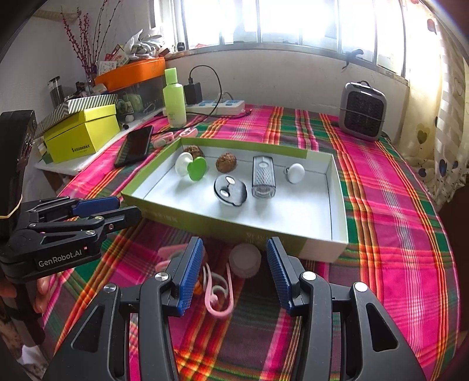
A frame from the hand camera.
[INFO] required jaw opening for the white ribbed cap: 1.1 inches.
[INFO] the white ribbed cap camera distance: 5.6 inches.
